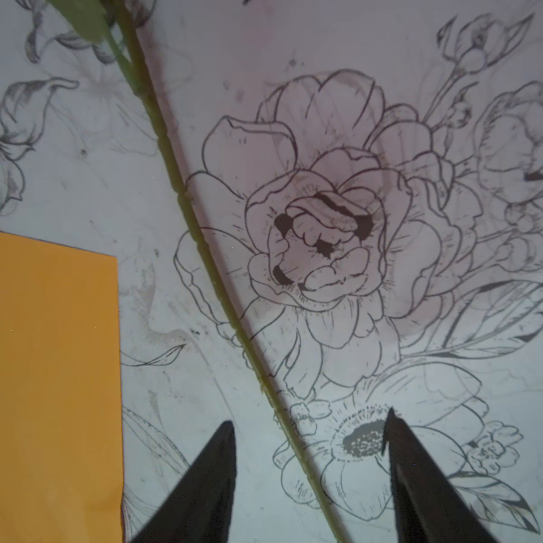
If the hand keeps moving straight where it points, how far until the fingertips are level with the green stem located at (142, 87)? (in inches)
Depth-wise, along the approach, the green stem located at (142, 87) lies in front of the fingers by 2.4 in.
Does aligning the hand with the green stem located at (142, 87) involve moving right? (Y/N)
N
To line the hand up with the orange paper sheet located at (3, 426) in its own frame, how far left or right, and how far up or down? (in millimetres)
In the gripper frame, pointing the fingers straight at the orange paper sheet located at (3, 426) calls for a shift of 162 mm to the left and 58 mm down.
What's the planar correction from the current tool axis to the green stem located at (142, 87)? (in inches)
The in-plane displacement from the gripper axis to the green stem located at (142, 87) amounts to 2.2 in to the left and 3.6 in up.
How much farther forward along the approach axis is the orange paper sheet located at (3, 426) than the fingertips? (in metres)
Ignoring sideways offset, the orange paper sheet located at (3, 426) is ahead of the fingertips along the gripper's axis by 0.049 m.
